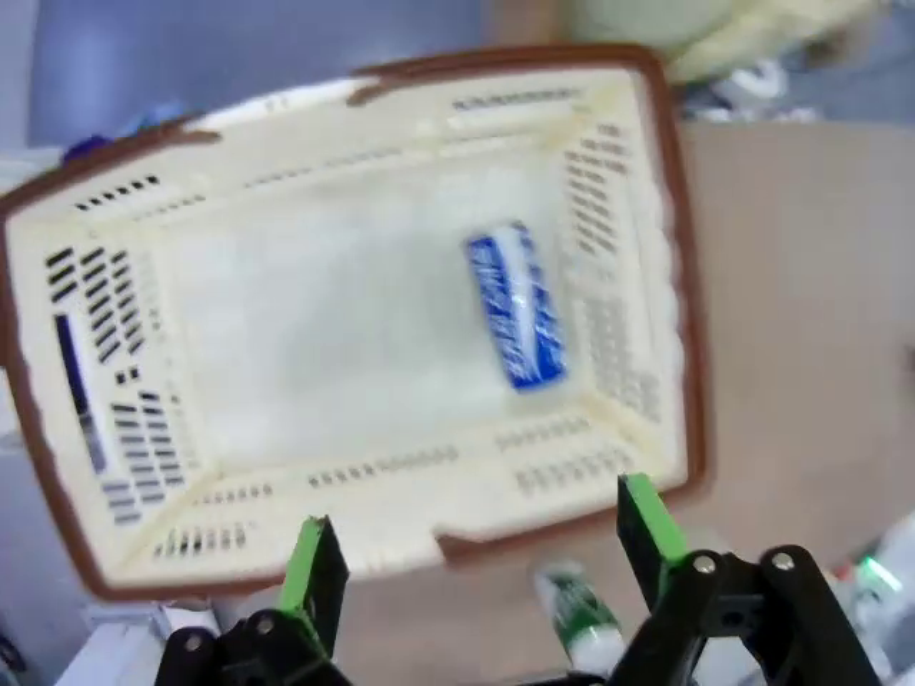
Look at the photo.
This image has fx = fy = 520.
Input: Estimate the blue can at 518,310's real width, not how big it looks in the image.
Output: I'd estimate 57 millimeters.
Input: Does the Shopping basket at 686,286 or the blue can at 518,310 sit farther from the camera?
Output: The blue can is farther.
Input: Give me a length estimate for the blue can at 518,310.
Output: About 137 millimeters.
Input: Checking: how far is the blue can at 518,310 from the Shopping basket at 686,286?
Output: My estimate is 189 millimeters.
